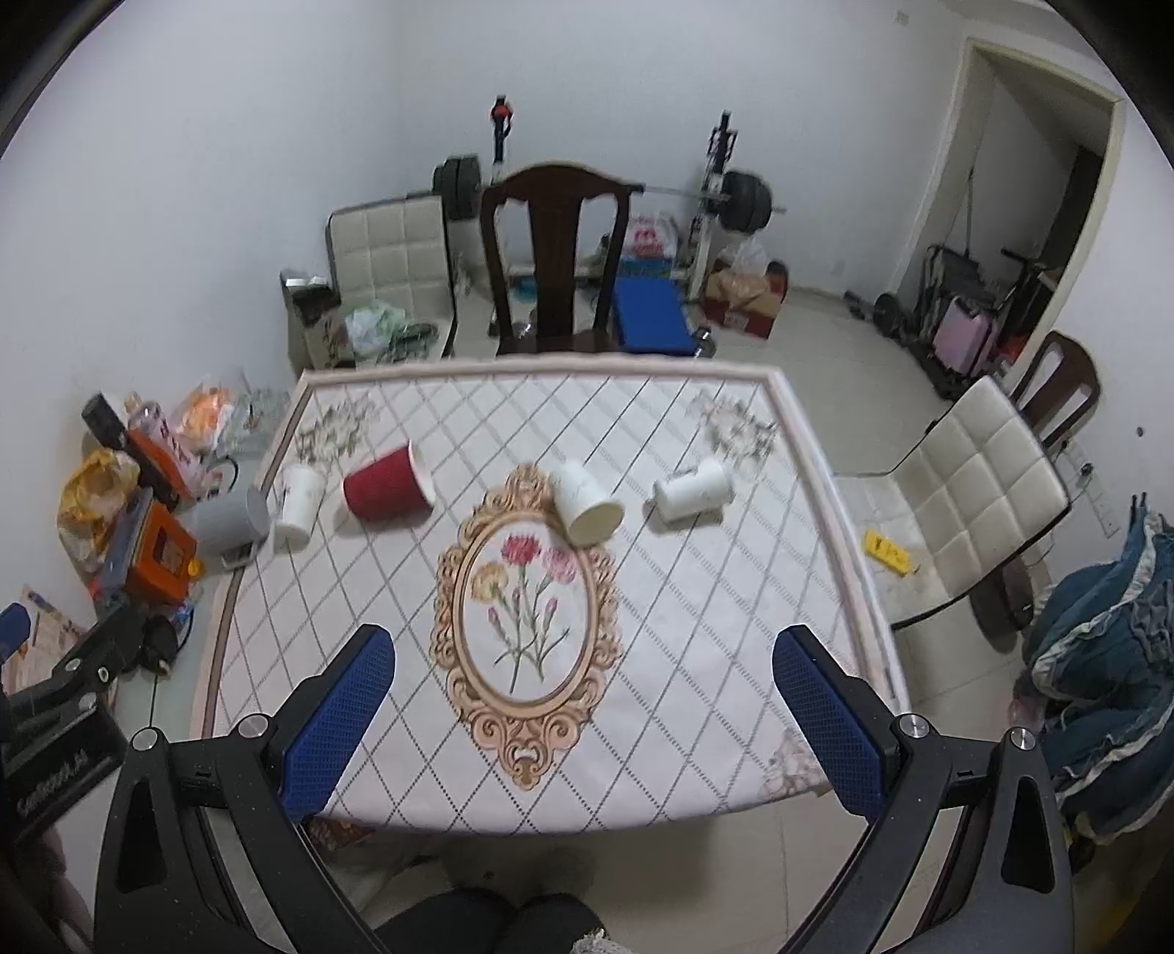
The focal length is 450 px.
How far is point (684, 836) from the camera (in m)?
0.883
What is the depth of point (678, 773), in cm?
40.2
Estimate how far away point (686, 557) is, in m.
0.555
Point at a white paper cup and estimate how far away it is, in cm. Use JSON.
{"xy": [588, 511], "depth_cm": 51.1}
